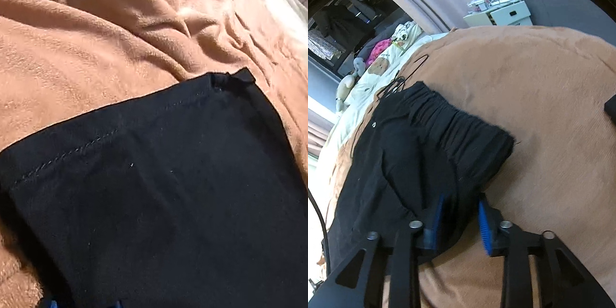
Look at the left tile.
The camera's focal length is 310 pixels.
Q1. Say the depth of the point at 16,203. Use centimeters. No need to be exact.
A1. Approx. 10 centimeters

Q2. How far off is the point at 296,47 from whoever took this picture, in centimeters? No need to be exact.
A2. Approx. 56 centimeters

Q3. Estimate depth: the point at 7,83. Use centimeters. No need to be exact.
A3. Approx. 13 centimeters

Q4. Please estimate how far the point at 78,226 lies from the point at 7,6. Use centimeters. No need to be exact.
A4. Approx. 13 centimeters

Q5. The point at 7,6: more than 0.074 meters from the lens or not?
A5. Yes

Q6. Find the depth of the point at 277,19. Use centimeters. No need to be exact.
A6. Approx. 55 centimeters

